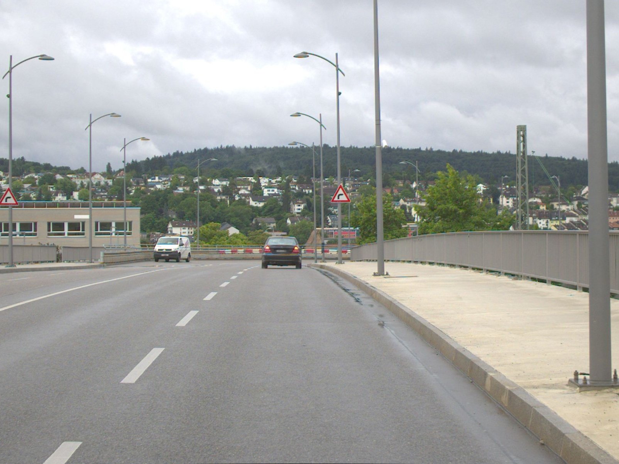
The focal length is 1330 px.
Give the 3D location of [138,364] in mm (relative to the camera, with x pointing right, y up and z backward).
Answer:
(-1722, -1324, -13314)

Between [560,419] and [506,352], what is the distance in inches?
165

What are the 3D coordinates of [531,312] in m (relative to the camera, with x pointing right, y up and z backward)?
(2.96, -1.07, -17.73)

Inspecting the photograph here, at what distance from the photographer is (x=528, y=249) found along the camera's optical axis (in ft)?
88.4

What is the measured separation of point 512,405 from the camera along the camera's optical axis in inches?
401

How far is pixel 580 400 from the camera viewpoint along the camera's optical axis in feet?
32.8

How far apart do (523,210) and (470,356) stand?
6614 centimetres

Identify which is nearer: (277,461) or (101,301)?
(277,461)

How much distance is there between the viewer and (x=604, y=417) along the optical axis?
9.27 meters

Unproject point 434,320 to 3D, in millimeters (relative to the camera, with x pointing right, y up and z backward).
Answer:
(1613, -1139, -17135)

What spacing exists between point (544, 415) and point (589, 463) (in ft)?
5.47

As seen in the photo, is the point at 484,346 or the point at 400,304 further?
the point at 400,304

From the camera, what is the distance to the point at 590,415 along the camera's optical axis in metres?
9.34

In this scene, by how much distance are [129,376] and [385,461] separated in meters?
4.41

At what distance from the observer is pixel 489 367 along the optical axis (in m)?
12.2

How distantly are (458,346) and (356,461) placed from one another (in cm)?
559

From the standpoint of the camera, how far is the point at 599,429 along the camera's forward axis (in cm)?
882

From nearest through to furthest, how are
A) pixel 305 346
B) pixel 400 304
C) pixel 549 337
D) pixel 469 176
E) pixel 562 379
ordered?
1. pixel 562 379
2. pixel 549 337
3. pixel 305 346
4. pixel 400 304
5. pixel 469 176

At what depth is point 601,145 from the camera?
9796 mm

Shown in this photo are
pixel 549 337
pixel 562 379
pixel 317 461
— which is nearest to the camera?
pixel 317 461

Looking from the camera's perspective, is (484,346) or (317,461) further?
(484,346)

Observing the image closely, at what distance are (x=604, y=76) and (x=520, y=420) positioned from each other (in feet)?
8.51

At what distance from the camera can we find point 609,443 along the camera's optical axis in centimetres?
841
